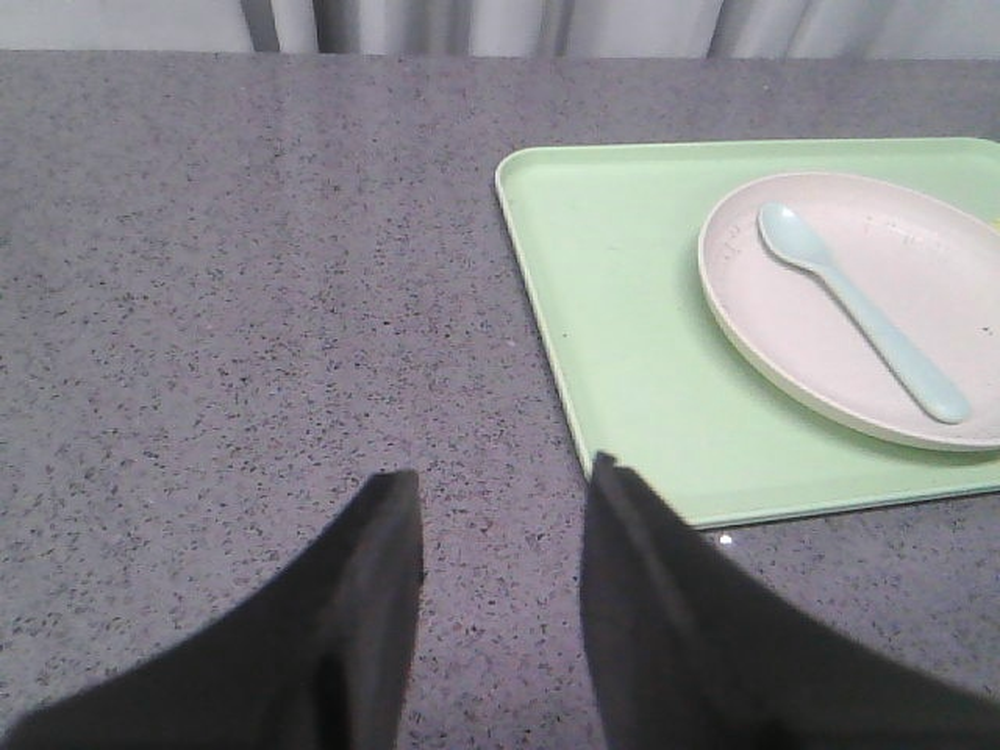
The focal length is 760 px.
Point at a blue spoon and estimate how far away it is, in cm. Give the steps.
Location: (860, 311)
Opposite edges: (761, 209), (963, 420)
Size in the image = √((963 - 761)² + (420 - 209)²) = 292 px
True size ≈ 15.6 cm
Depth = focal length × true size / size in the image = 760 × 15.6 / 292 = 40.6 cm
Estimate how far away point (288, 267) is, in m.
0.402
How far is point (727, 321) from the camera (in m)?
0.363
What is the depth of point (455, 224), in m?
0.441
